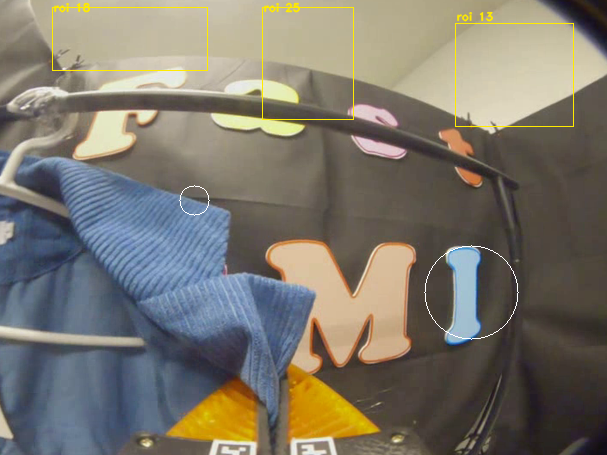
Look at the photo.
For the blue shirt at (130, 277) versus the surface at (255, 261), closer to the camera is the blue shirt at (130, 277).
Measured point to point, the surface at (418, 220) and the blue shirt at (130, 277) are 26.3 inches apart.
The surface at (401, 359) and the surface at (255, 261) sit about 16.1 inches from each other.
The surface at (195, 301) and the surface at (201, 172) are 18.7 inches apart.
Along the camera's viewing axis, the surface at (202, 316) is 4.7 inches out.
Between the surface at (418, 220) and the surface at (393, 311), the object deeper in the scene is the surface at (418, 220).
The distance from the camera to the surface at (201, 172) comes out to 21.0 inches.
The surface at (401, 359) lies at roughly 20.7 inches from the camera.
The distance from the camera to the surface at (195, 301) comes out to 4.8 inches.
